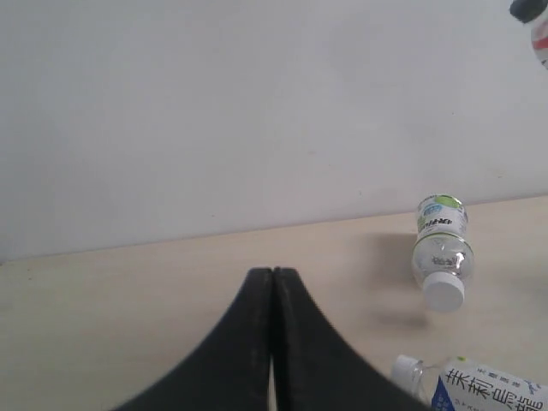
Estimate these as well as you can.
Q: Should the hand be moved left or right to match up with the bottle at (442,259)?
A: Right, no doubt.
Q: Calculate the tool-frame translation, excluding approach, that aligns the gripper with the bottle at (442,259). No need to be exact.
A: Shift 18 centimetres to the right and 16 centimetres down.
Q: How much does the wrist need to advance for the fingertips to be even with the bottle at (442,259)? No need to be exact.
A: Roughly 30 centimetres.
